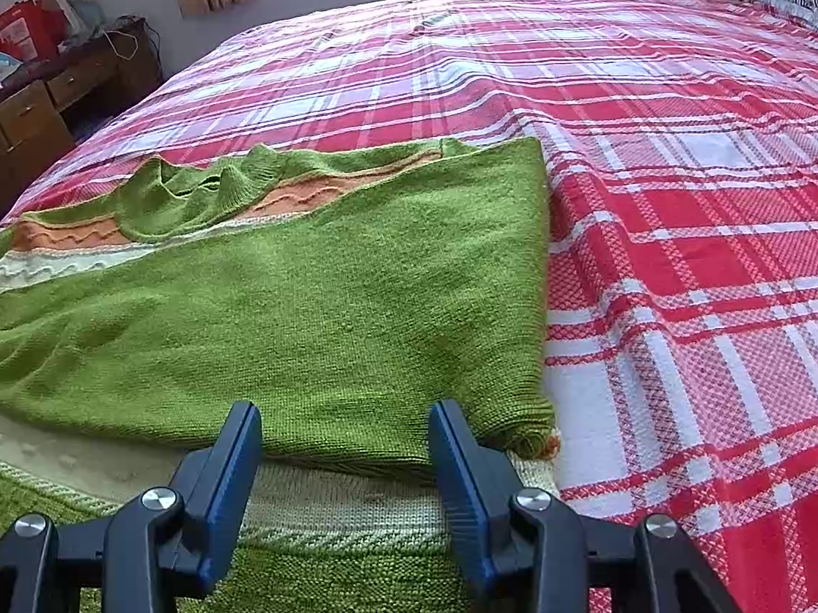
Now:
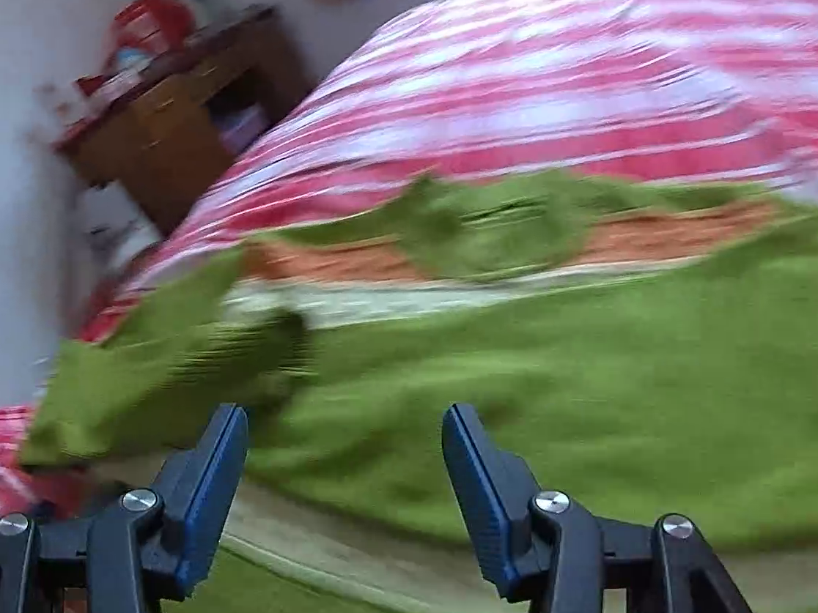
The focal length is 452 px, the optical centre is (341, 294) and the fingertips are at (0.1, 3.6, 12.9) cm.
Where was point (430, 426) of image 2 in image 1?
[67, 341]
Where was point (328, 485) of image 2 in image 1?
[0, 387]
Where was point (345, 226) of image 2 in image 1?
[88, 207]
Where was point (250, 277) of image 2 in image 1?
[11, 251]
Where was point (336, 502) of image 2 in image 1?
[3, 399]
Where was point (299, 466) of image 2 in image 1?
out of view
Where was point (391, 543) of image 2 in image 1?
[26, 429]
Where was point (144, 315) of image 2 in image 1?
out of view
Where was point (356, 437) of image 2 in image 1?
[18, 351]
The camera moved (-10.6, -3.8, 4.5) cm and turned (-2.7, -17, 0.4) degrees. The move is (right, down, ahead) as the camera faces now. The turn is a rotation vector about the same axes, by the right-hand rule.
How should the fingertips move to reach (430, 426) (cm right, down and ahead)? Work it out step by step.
In image 1: (67, 341)
Lens distortion: too large to triangulate
Depth by eye ~ 16.9 cm
Right of the camera ~ 3.5 cm
Down from the camera ~ 5.2 cm
From the fingertips = (right, down, depth) - fingertips = (3.5, 5.2, 16.9) - (0.1, 3.6, 12.9) = (3.4, 1.6, 4.0) cm
Between the fingers? no
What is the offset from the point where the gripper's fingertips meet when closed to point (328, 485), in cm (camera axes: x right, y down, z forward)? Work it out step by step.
In image 1: (0, 387)
Lens distortion: too large to triangulate
Depth by eye ~ 17.0 cm
Right of the camera ~ -0.6 cm
Down from the camera ~ 7.7 cm
From the fingertips = (right, down, depth) - fingertips = (-0.6, 7.7, 17.0) - (0.1, 3.6, 12.9) = (-0.7, 4.1, 4.1) cm
Between the fingers? no
